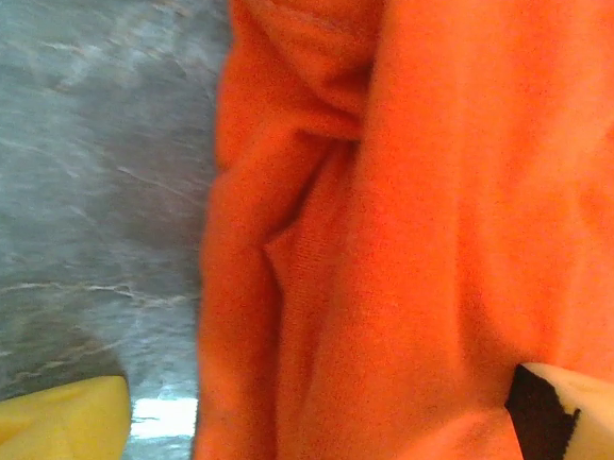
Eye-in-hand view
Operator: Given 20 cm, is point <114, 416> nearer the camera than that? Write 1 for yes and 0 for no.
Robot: 1
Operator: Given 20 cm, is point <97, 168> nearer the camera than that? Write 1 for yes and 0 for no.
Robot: 1
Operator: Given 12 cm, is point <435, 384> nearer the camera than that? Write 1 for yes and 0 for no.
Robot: 1
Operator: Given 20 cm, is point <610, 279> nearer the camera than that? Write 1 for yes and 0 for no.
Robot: 1
